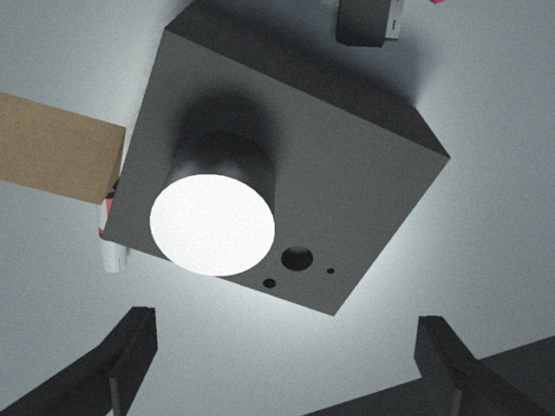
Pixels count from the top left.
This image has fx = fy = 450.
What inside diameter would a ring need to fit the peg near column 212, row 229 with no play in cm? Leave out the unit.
5.3
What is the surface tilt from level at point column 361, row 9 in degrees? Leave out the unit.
0
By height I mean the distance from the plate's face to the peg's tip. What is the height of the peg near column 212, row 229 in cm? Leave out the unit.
4.3
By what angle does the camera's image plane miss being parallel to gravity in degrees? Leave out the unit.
57
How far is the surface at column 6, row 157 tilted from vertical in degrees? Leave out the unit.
44
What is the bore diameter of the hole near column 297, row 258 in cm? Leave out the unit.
1.9
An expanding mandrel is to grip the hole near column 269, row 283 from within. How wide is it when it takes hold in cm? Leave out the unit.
0.8
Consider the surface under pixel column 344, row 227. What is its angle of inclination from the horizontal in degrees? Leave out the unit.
0
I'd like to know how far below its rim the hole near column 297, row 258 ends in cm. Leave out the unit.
1.2
